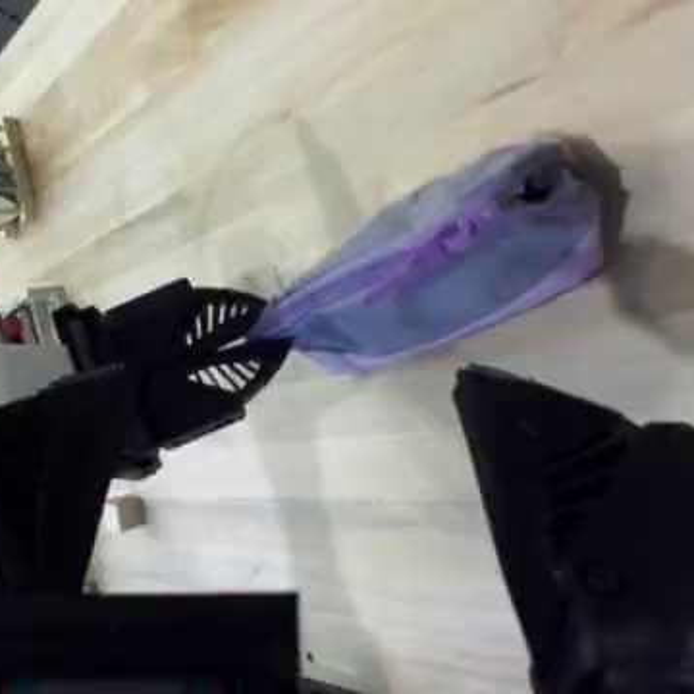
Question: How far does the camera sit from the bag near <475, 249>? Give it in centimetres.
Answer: It's about 33.4 centimetres away.

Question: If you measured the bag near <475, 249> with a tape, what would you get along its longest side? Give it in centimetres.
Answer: Best guess, 17.8 centimetres.

